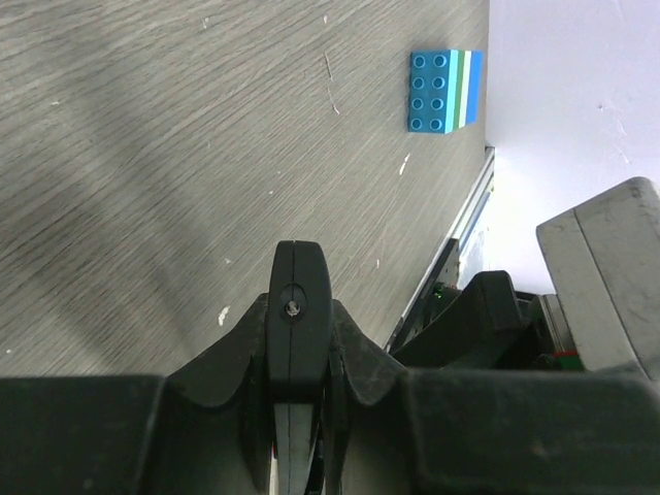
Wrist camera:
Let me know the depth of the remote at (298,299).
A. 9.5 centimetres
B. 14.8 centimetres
A

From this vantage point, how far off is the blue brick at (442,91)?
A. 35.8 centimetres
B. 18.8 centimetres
A

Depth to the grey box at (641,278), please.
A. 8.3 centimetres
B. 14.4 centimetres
A

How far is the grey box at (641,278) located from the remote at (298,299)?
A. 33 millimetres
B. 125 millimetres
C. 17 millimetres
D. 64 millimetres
D

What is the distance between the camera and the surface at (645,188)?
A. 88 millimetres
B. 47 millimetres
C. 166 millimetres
A

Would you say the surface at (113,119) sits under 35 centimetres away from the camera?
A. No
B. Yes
B

